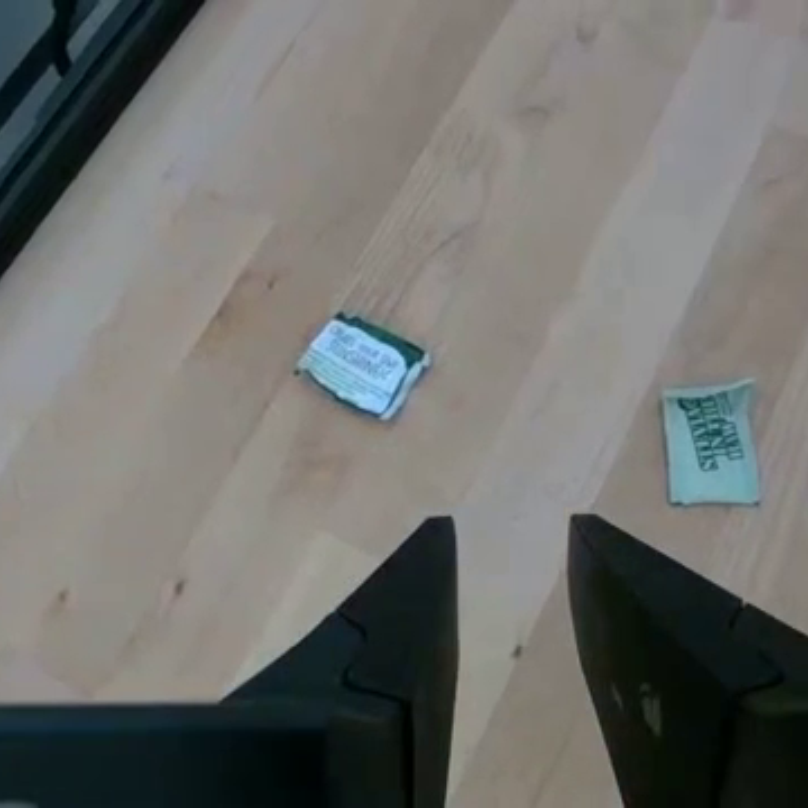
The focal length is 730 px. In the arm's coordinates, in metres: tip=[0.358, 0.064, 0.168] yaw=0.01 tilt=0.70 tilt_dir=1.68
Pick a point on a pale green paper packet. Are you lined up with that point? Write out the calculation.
Pale green paper packet: pixel (705, 411)
Going straight down, the gripper lands at: (508, 621)
Error right in the image ≈ 0.083 m
Error up in the image ≈ 0.080 m
Image right, in the arm's axes = (cos(yaw), sin(yaw)) = (cos(0.01), sin(0.01)) = (1.000, 0.010)
Image up, in the arm's axes = (-sin(yaw), cos(yaw)) = (-0.010, 1.000)
Move = error right · image right + error up · image up = 0.083 · (1.000, 0.010) + 0.080 · (-0.010, 1.000) = (0.082, 0.081) m
Goal = tip + move = (0.358, 0.064) + (0.082, 0.081) = (0.440, 0.145) m
Length of the move = √(0.082² + 0.081²) = 0.115 m
Lined up (within 0.02 m)? 0.115 ≥ 0.02, so no
